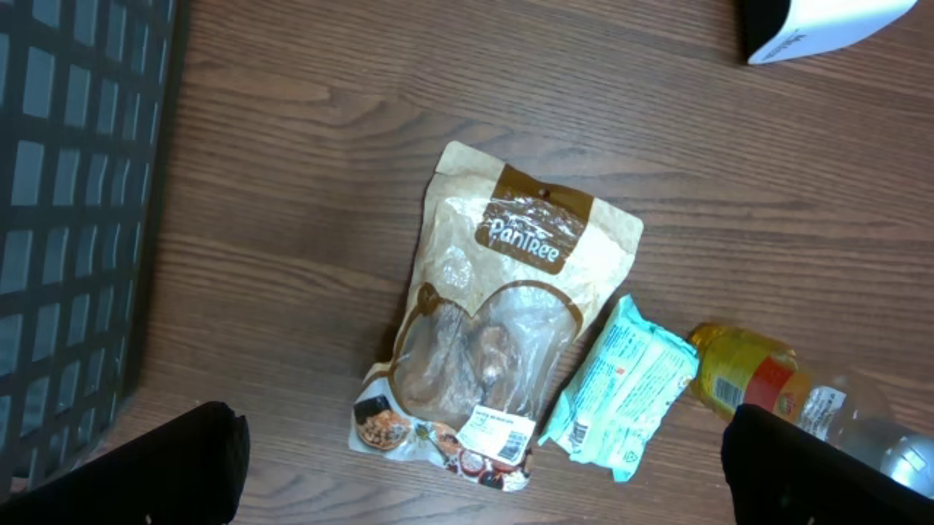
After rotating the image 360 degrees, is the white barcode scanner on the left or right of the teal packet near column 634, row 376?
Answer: right
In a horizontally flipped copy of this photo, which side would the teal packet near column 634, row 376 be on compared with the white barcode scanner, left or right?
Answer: right
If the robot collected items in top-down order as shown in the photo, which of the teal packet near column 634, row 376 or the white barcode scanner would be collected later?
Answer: the teal packet
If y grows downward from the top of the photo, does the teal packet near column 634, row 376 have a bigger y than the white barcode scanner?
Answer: yes
